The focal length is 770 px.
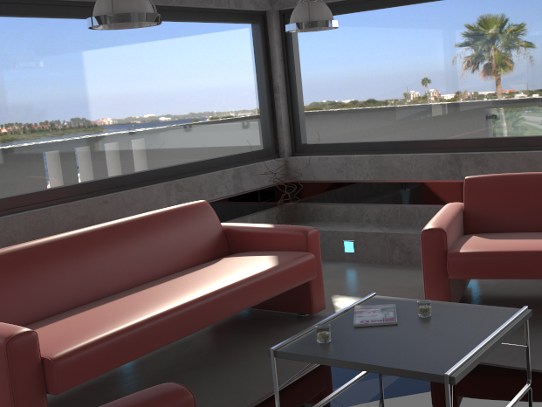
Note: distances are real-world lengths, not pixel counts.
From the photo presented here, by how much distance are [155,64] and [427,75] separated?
2465 mm

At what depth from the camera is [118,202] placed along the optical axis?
6.26 metres

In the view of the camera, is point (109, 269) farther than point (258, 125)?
No

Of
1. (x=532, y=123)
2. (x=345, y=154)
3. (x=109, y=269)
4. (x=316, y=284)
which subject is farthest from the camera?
(x=345, y=154)

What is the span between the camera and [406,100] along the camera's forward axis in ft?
23.9

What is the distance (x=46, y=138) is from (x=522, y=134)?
3.94 meters

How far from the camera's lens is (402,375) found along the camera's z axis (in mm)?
3365

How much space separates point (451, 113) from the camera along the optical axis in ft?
23.0

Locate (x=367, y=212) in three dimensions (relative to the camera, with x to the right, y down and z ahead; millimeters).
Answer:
(949, 90, 7534)

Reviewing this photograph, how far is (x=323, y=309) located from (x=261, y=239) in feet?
2.27

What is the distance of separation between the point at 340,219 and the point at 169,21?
2.52 metres

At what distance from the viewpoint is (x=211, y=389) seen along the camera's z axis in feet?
14.8

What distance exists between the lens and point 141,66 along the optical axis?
6637 mm

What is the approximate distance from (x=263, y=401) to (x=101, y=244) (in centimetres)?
157

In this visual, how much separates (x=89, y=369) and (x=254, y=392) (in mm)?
969

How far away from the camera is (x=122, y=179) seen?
6.42 metres

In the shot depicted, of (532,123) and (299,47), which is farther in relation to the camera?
(299,47)

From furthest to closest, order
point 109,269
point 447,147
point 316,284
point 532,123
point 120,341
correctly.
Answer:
point 447,147 > point 532,123 > point 316,284 > point 109,269 > point 120,341

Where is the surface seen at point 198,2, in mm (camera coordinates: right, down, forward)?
(-642, -1794, 6955)

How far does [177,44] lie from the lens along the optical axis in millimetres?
6970

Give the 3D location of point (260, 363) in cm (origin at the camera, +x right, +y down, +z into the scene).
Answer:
(-6, 100, 484)

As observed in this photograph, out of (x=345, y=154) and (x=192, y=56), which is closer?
(x=192, y=56)

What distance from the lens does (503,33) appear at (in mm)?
6600
